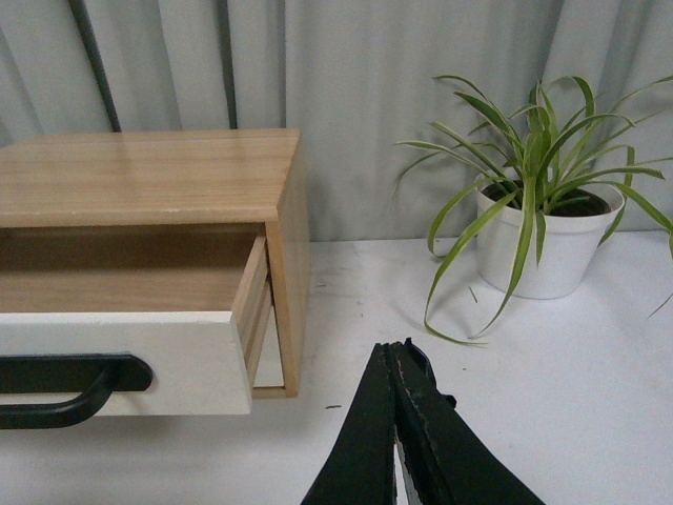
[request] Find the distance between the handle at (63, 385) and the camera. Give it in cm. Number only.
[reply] 23.9
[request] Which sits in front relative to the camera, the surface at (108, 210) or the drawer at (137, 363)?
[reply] drawer at (137, 363)
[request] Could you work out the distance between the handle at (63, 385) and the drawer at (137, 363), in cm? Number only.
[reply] 4.8
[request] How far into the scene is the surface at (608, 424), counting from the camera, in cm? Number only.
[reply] 39.7
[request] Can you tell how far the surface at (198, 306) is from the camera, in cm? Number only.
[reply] 34.7
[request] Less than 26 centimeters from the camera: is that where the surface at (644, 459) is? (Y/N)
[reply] N
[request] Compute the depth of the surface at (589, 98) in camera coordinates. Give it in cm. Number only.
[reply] 56.0
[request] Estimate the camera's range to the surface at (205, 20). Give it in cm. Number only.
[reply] 51.3
